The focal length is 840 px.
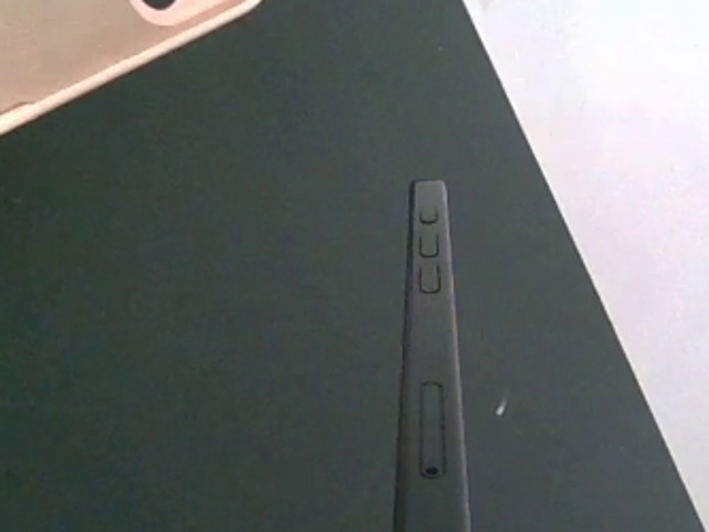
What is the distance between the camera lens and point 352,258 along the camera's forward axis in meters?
0.373

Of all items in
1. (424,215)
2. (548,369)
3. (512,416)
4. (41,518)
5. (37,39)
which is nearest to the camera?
(424,215)

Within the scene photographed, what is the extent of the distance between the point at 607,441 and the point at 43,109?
1.278ft

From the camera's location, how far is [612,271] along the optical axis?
516 millimetres

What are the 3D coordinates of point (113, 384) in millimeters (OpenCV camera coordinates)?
(-79, 39, 277)

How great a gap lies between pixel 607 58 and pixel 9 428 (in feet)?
1.192

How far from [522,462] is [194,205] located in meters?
0.221

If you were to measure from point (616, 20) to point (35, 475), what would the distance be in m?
0.368

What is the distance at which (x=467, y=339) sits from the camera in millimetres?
418

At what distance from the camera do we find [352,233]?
1.238 feet

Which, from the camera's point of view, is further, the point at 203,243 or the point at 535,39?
the point at 535,39

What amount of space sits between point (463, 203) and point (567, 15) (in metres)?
0.124

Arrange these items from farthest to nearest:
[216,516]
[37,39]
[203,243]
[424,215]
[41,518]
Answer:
[203,243]
[216,516]
[41,518]
[37,39]
[424,215]

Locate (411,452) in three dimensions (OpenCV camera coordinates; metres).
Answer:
(0.007, 0.022, 0.095)

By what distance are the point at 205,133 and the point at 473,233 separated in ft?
0.551

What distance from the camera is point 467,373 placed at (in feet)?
1.349

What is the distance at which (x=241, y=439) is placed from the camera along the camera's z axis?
30.6 centimetres

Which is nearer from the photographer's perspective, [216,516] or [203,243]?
[216,516]

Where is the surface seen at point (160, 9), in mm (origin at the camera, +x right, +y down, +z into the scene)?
(-52, -69, 234)

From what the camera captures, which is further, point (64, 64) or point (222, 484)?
point (222, 484)

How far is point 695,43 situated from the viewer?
43.5 centimetres

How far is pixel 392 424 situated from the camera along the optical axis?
1.197ft

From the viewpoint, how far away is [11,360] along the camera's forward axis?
25.5cm
